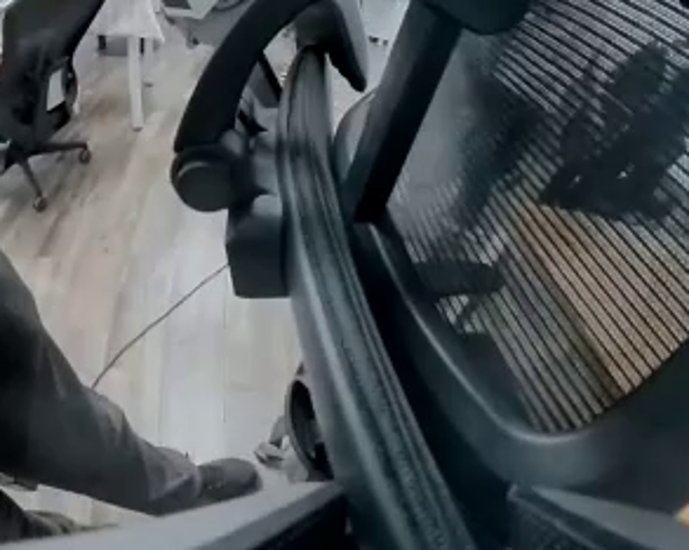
In this picture, how far from the camera is the spot at <149, 193>? Tell me briefly.
It's about 1.62 m away.
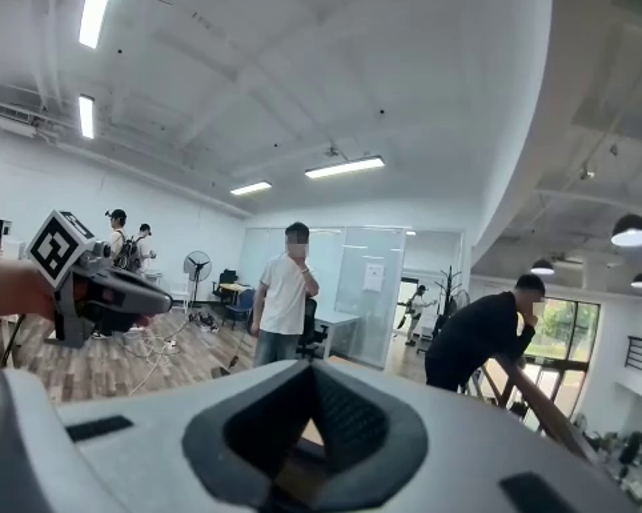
In this picture, how far from the camera is the spot at <216, 328>? Tell me briefly.
It's about 3.34 m away.
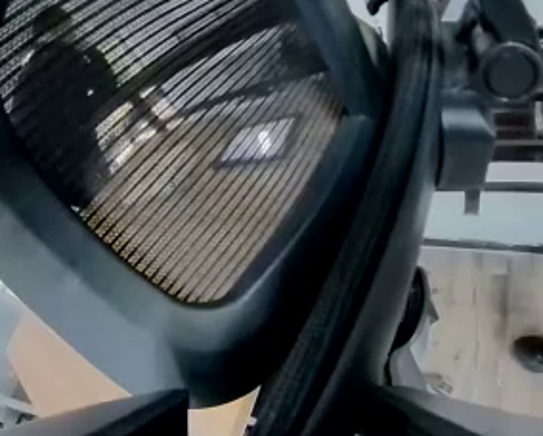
In this picture, how far from the camera is the spot at <452, 283>? Tell me briefly.
It's about 0.97 m away.
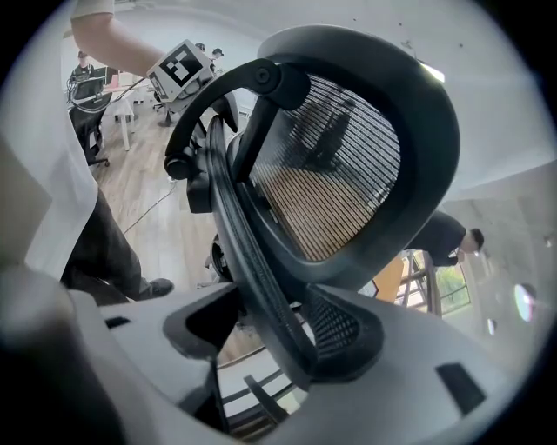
In this picture, how far from the camera is the spot at <167, 244>? Tell me briefly.
It's about 0.90 m away.
